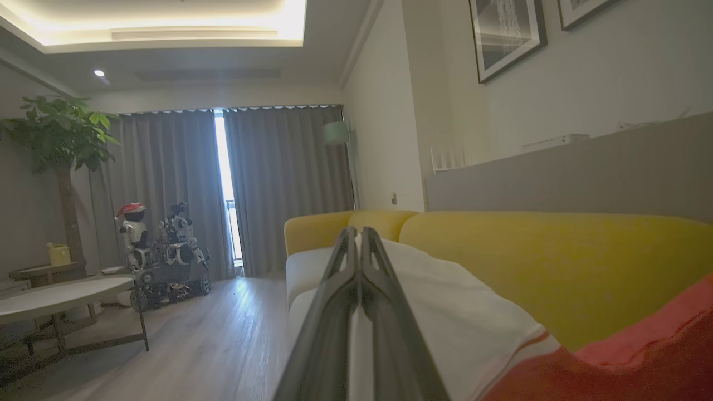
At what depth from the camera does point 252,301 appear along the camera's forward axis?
239.0 cm

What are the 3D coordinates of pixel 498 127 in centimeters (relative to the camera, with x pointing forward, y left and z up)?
(146.3, -76.9, 46.4)

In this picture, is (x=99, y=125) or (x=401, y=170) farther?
(x=99, y=125)

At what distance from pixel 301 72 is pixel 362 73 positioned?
0.949 m

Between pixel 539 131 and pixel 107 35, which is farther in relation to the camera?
pixel 107 35

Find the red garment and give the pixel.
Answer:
(640,356)

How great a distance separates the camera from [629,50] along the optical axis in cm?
84.6

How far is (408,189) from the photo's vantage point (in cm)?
201.9

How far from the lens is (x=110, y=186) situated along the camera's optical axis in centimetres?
298.2

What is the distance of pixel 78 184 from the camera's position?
262.7 centimetres

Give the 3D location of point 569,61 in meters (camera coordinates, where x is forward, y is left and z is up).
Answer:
(1.051, -0.854, 0.607)

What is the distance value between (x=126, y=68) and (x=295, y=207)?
2.285 meters

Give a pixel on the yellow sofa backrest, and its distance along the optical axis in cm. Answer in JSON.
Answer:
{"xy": [557, 262], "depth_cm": 60.4}

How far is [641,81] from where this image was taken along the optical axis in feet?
2.718

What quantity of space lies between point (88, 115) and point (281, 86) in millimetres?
1973

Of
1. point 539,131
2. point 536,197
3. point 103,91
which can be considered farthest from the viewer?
point 103,91

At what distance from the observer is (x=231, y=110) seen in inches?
131.18

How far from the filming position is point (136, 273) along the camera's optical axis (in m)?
2.571

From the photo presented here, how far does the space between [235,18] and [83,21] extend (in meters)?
1.293
